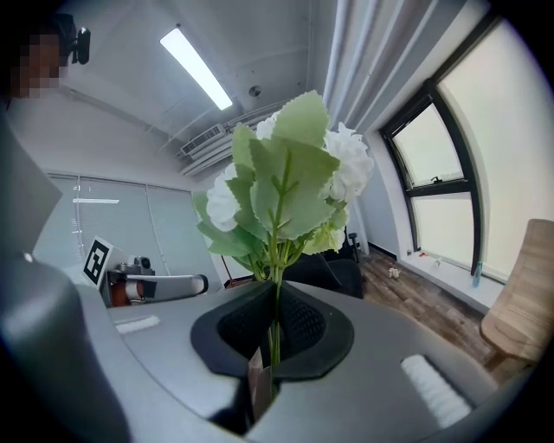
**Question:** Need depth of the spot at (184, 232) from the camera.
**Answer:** 211cm

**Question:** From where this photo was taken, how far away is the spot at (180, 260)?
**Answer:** 182cm

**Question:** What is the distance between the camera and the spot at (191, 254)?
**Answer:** 210cm

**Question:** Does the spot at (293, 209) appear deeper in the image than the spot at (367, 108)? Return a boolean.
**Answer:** False

